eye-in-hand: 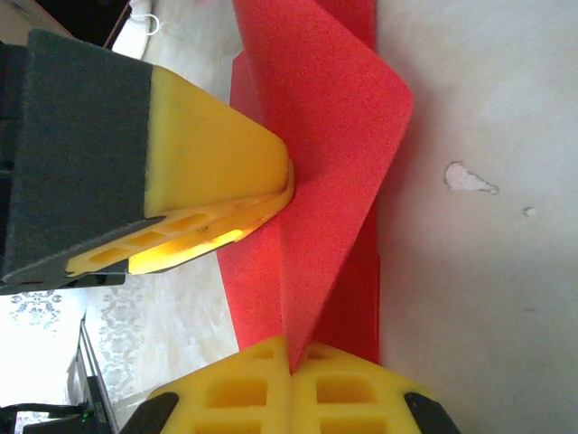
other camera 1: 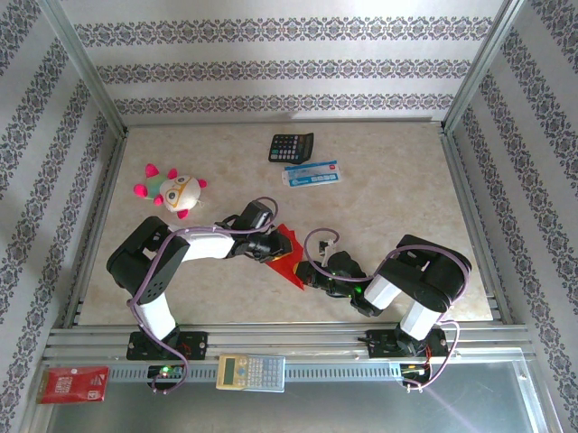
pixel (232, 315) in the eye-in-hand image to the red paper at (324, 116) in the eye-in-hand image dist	9 centimetres
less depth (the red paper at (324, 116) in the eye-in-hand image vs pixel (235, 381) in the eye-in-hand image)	pixel (235, 381) in the eye-in-hand image
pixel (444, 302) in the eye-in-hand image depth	7 centimetres
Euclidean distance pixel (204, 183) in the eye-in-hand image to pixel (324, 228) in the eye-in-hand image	3 centimetres
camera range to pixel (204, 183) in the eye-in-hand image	8 centimetres
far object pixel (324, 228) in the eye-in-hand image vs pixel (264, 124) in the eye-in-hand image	pixel (264, 124) in the eye-in-hand image
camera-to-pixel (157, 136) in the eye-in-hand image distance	8 centimetres
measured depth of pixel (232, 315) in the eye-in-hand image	15 centimetres
